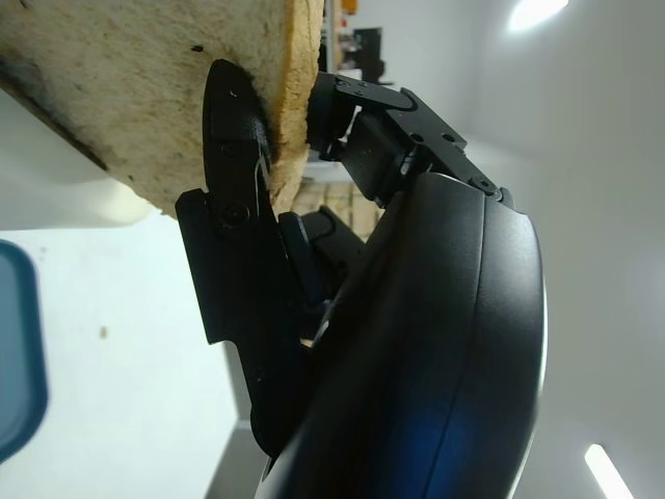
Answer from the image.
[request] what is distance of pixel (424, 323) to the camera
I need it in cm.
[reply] 5.8
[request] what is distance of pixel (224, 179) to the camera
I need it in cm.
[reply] 7.8
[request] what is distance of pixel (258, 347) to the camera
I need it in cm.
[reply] 7.0
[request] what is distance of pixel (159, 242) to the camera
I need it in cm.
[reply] 42.2
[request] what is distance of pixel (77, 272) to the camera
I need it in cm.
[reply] 30.4
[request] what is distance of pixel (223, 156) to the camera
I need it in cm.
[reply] 7.9
